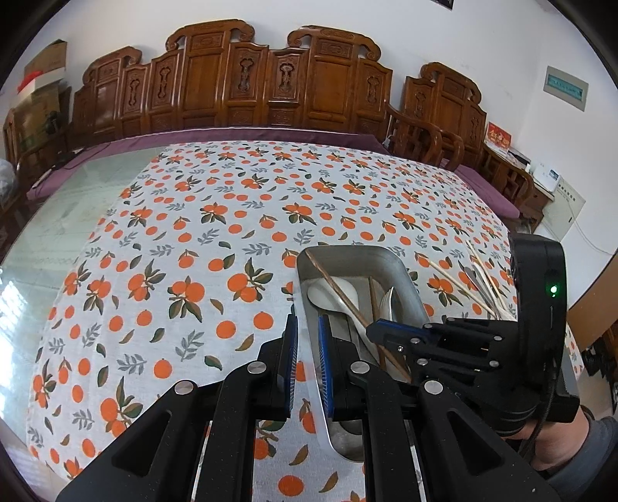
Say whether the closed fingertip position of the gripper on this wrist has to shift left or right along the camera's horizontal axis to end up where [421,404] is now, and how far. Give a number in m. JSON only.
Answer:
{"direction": "right", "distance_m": 0.036}

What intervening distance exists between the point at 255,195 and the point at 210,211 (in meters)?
0.09

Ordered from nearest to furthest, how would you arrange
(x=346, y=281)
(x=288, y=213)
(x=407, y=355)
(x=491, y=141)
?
1. (x=407, y=355)
2. (x=346, y=281)
3. (x=288, y=213)
4. (x=491, y=141)

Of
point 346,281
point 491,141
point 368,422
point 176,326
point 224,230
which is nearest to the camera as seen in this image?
point 368,422

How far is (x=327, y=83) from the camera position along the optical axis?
101.5 centimetres

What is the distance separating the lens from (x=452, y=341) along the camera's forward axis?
16.1 cm

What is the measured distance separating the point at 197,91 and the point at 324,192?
1.13 m

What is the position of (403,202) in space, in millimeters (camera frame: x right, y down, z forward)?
(202, -129, 469)

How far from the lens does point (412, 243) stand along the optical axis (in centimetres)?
37.4

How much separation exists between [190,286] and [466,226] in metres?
0.56

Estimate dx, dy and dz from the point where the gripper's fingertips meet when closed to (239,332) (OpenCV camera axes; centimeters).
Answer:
(-7.0, 3.6, 9.8)

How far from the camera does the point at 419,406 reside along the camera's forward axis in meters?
0.06

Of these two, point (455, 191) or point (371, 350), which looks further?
point (455, 191)

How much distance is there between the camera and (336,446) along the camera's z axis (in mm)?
160

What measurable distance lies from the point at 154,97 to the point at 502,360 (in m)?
1.63

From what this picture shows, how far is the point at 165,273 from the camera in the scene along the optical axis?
262mm

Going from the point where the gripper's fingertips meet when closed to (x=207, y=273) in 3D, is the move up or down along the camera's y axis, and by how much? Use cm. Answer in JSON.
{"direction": "up", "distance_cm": 2.2}

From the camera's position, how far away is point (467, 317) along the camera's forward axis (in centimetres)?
28.0

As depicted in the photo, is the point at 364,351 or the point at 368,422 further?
the point at 364,351

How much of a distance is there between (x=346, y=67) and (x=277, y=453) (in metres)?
1.49

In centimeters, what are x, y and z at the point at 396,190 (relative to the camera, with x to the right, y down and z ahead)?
(20.5, -16.9, 50.9)

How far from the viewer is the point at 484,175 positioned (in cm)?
122.1

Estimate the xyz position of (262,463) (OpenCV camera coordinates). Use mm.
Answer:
(-39, 168, 143)

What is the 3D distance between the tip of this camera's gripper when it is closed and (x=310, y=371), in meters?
0.09

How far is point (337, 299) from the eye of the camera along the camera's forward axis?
0.25m

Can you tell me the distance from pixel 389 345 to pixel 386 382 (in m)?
0.11

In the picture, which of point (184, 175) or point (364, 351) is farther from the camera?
point (184, 175)
